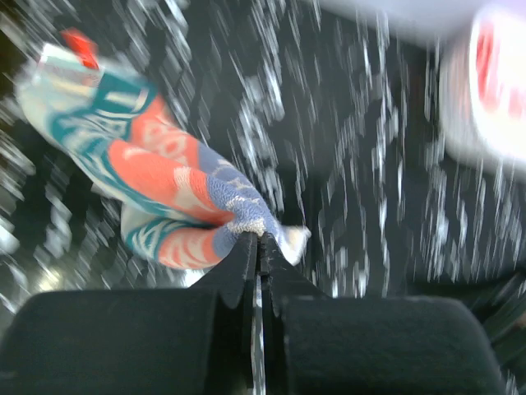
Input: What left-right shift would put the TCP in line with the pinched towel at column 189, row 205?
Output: 32 mm to the left or so.
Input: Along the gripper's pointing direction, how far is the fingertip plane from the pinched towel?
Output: 11 mm ahead.
